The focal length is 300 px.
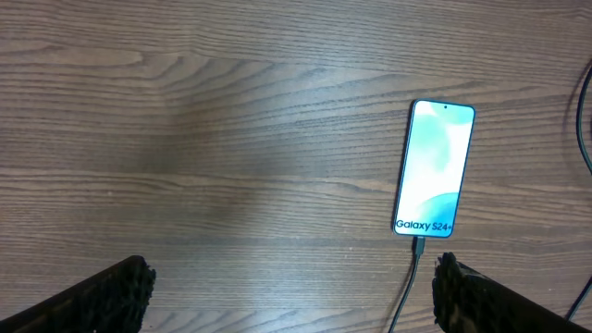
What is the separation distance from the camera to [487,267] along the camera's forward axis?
38.4 centimetres

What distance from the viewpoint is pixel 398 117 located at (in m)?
0.34

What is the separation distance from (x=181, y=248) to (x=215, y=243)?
3.8 centimetres

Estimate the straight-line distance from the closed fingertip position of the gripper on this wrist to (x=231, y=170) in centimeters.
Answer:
24.4

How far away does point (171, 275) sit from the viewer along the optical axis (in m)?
0.34

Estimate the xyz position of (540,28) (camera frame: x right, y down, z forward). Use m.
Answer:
(0.282, -0.161, 0.344)

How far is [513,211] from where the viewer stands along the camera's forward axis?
37.6 centimetres

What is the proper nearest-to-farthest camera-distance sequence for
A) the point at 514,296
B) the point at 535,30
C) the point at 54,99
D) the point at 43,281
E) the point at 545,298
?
the point at 514,296, the point at 54,99, the point at 43,281, the point at 535,30, the point at 545,298

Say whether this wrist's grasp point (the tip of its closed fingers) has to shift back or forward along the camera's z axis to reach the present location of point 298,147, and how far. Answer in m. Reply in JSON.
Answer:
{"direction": "forward", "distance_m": 0.236}

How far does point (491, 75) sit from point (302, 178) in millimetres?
250

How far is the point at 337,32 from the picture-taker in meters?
0.32

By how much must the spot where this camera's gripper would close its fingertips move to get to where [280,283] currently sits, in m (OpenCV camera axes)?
(-0.018, 0.103, 0.258)

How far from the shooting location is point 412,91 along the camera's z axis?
0.34 metres

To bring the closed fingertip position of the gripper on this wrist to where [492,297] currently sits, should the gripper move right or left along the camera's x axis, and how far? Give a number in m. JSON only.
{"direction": "right", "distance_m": 0.047}

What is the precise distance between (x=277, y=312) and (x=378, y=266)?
0.13m

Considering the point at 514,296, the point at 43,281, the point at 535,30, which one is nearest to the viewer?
the point at 514,296

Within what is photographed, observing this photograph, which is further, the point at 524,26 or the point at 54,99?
the point at 524,26

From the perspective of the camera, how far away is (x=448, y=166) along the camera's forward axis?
1.134 ft

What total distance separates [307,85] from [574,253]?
420 mm

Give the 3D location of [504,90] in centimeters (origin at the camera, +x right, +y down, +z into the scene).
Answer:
(24.4, -9.0, 35.0)

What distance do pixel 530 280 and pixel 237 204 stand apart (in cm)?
39.7

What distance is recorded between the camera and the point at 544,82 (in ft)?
1.16

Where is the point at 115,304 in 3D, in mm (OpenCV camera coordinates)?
(-48, 36, 78)

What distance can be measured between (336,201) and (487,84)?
0.22m

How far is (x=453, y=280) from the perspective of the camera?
87 mm

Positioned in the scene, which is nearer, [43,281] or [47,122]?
[47,122]

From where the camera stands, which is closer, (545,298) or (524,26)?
(524,26)
